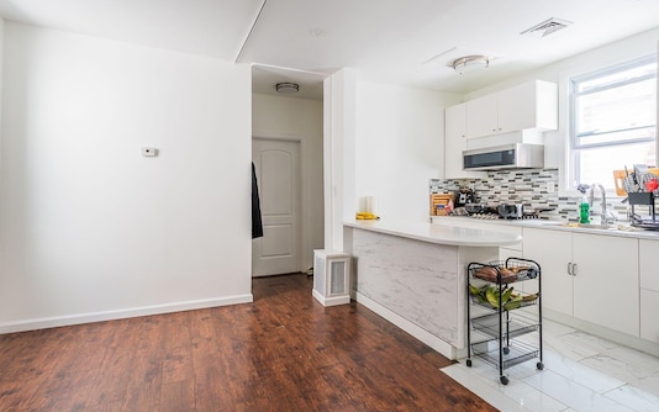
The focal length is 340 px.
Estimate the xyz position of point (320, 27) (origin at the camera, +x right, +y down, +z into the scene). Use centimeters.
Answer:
(-9, -155, 296)

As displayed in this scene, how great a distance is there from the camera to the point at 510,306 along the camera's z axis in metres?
2.28

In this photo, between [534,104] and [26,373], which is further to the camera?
[534,104]

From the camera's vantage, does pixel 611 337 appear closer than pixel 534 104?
Yes

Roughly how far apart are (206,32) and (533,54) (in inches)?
128

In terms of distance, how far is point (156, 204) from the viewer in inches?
130

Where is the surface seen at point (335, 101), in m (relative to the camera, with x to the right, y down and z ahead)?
(0.06, -1.25, 4.07)

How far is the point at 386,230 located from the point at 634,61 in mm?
2769

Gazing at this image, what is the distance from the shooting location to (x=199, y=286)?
3.51 metres

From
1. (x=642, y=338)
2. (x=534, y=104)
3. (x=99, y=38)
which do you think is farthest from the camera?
(x=534, y=104)

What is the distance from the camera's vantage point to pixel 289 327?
3.02 metres

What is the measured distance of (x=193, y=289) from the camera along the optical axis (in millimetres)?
3479

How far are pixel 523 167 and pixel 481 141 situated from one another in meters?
0.61

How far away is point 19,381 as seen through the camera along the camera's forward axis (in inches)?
82.6

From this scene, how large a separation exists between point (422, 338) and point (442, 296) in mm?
445

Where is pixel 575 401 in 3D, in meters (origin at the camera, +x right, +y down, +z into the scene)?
(1.41, 1.12, 1.98)

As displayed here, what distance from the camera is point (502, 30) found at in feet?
9.98

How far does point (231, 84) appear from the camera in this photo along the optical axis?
363 centimetres

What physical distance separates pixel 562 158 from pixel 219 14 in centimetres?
374

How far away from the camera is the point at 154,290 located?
131 inches

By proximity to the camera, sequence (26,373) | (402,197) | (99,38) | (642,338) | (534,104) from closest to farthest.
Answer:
(26,373), (642,338), (99,38), (534,104), (402,197)

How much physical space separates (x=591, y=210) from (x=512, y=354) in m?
1.97

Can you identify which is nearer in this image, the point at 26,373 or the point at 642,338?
the point at 26,373
